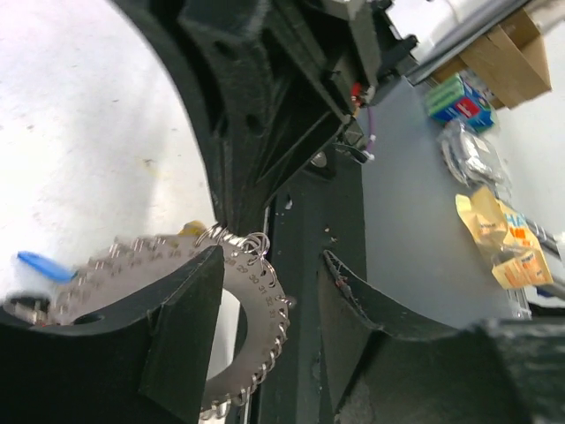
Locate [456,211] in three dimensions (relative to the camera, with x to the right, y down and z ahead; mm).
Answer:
(313, -8, 613)

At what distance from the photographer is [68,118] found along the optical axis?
26.9 centimetres

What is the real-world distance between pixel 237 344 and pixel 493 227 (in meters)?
0.496

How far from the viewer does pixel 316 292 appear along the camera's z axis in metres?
0.353

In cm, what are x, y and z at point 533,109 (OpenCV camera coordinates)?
(75.5, -31.9, 102.4)

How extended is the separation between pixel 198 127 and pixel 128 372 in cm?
10.0

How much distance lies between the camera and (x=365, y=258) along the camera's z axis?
0.420m

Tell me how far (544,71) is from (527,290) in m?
0.493

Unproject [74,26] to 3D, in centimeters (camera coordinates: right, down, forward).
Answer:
(-18.1, -16.6, 30.2)

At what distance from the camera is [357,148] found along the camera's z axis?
0.490m

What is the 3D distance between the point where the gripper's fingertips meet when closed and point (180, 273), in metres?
0.047

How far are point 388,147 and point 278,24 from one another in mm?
501

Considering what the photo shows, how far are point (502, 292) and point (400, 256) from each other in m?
0.283

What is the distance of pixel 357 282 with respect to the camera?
4.06 inches

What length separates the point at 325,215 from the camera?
40.3 cm

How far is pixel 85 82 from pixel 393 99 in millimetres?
512

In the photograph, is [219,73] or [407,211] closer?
[219,73]

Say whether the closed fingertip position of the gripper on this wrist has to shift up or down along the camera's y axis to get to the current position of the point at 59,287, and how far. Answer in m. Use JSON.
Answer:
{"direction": "down", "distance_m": 0.030}

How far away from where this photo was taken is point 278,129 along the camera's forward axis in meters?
0.138

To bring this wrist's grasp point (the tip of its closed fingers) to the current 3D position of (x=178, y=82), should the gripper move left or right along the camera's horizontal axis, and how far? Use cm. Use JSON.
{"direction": "left", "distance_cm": 2.9}

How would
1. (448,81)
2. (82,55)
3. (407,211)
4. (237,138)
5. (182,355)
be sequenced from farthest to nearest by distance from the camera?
(448,81), (407,211), (82,55), (237,138), (182,355)

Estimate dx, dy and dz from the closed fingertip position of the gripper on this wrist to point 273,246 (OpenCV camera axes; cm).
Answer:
(-0.2, 1.3, 19.6)

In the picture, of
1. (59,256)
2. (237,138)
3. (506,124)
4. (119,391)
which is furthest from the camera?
(506,124)

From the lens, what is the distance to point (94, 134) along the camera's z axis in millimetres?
278

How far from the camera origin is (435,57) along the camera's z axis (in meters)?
0.667

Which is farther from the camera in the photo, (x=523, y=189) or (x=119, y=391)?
(x=523, y=189)

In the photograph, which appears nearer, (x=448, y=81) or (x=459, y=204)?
(x=459, y=204)
